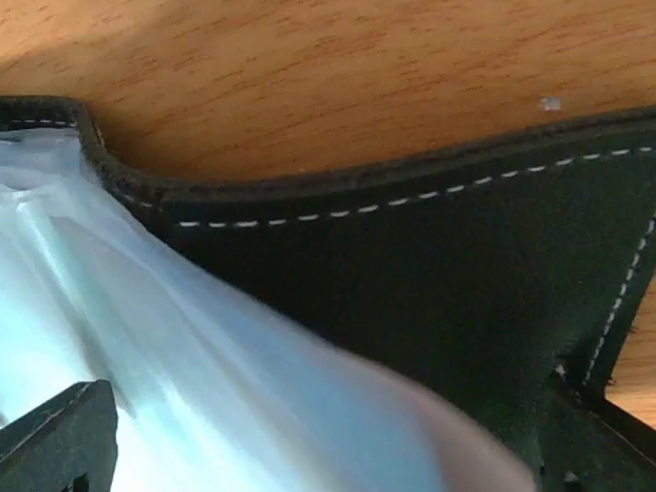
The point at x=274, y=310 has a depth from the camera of 82 millimeters.
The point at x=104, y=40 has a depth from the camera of 71 millimeters.
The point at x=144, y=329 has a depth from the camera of 86 millimeters.
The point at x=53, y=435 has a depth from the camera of 77 millimeters.
